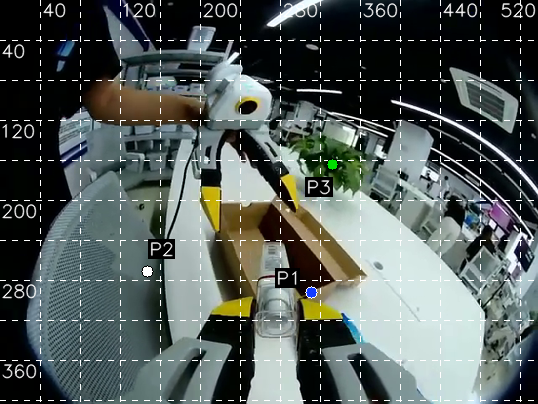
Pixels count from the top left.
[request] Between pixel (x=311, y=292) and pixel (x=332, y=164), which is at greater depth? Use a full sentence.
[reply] Of pixel (x=311, y=292) and pixel (x=332, y=164), the camera is farther from pixel (x=332, y=164).
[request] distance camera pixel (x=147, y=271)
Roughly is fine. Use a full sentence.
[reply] The photo places pixel (x=147, y=271) at a depth of 0.27 m.
